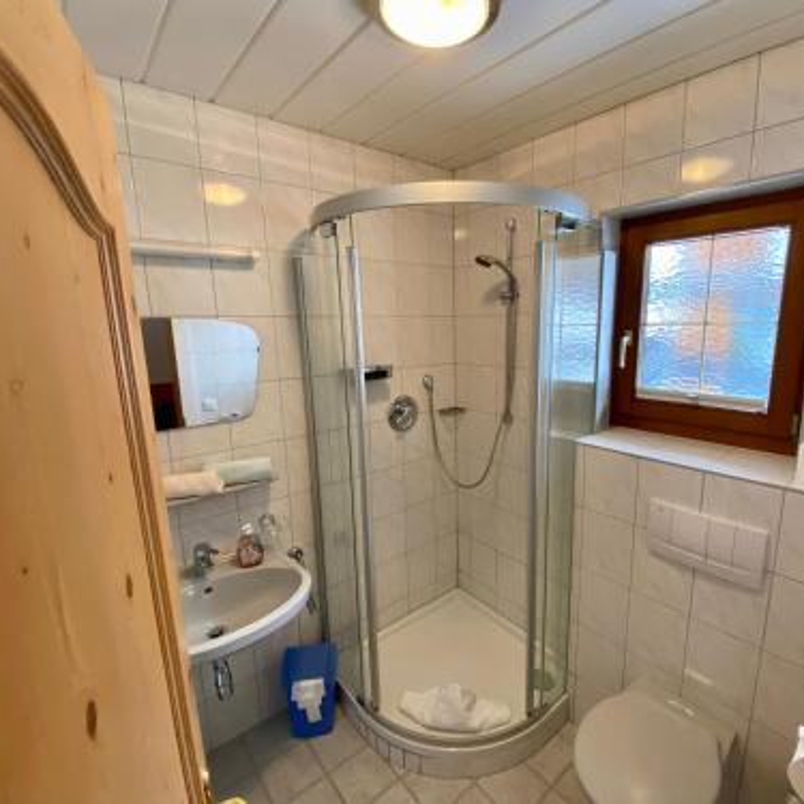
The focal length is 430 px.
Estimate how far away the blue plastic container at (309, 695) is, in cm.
178.4
